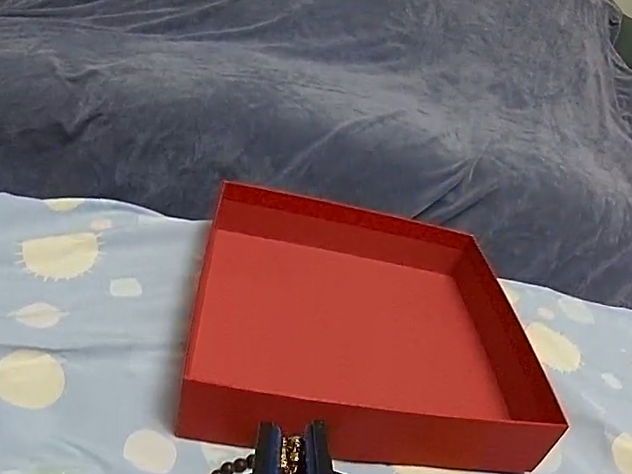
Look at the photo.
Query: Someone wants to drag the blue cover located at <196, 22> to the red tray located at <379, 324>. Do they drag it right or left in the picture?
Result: right
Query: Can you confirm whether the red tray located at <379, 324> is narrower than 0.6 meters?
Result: yep
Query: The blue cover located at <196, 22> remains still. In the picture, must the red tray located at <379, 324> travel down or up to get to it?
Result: up
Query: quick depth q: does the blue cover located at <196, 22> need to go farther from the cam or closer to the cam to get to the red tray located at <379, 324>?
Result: closer
